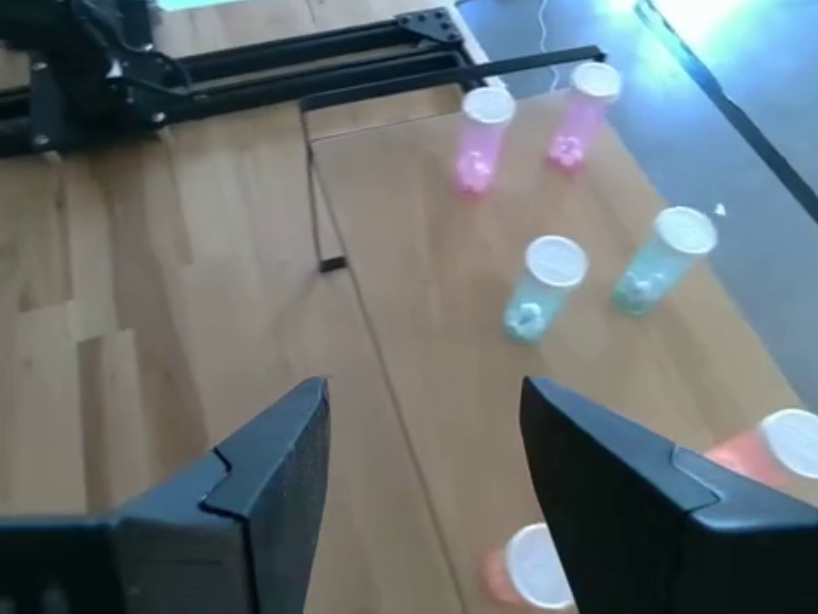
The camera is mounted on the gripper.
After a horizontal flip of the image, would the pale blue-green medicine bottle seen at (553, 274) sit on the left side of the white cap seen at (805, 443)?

No

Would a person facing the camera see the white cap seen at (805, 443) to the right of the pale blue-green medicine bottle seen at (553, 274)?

No

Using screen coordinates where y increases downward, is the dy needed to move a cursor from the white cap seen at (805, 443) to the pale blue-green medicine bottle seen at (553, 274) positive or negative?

Negative

